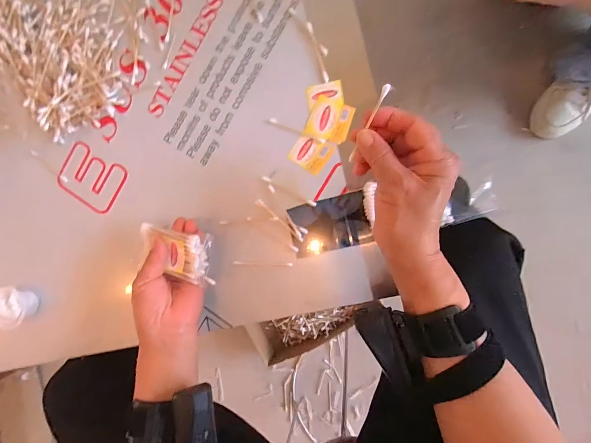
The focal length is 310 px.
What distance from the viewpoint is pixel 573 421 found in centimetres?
74.4

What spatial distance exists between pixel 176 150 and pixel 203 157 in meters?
0.037

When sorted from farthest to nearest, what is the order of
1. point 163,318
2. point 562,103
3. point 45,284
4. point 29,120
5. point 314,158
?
point 562,103, point 45,284, point 29,120, point 314,158, point 163,318

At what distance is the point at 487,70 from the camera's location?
0.767 m

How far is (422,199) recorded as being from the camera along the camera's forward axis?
0.762ft

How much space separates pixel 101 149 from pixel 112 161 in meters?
0.021

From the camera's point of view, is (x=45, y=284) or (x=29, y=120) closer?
(x=29, y=120)

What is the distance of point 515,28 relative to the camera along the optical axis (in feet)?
2.300

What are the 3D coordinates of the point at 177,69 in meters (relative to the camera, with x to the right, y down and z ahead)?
(-0.149, -0.192, 0.396)

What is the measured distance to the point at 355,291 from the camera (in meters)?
0.361

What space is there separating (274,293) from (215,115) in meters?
0.230

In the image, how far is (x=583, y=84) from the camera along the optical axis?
671mm

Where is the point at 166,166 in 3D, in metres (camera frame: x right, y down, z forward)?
(-0.161, -0.068, 0.390)

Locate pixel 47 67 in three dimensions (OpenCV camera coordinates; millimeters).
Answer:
(-319, -198, 403)

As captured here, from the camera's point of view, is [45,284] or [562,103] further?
[562,103]

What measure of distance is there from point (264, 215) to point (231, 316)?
0.421 feet

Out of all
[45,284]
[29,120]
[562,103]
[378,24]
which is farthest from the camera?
[378,24]

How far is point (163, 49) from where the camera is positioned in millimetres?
397

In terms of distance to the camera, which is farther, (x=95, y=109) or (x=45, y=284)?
(x=45, y=284)

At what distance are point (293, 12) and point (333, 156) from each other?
0.179m

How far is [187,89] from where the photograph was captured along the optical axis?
0.395 metres

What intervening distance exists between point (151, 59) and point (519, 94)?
0.791 metres

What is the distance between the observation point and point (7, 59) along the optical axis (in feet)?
1.352
